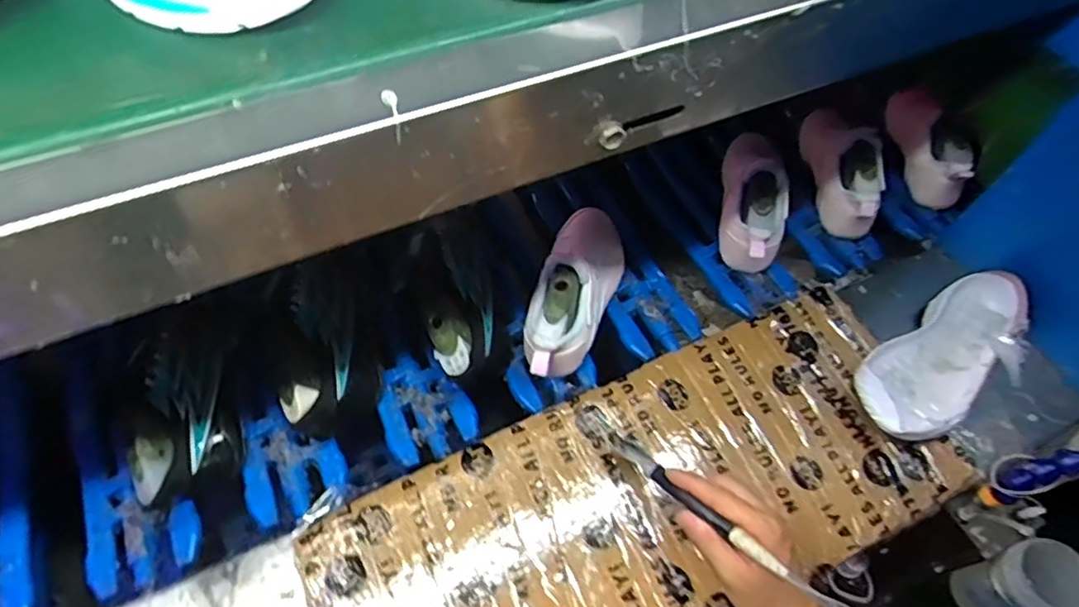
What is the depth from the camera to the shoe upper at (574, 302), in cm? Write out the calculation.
Edge pixels: (607, 215), (536, 376)
True span across the line of sight ≈ 19.1 cm
Span in pixels = √((607 − 536)² + (376 − 215)²) = 176 px
Focal length ≈ 630 px
Depth = focal length × true span / span in pixels = 630 × 19.1 / 176 = 68.4 cm
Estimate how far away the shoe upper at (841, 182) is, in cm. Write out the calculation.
Edge pixels: (832, 109), (840, 238)
True span across the line of sight ≈ 16.8 cm
Span in pixels = √((840 − 832)² + (238 − 109)²) = 129 px
Depth = focal length × true span / span in pixels = 630 × 16.8 / 129 = 82.0 cm
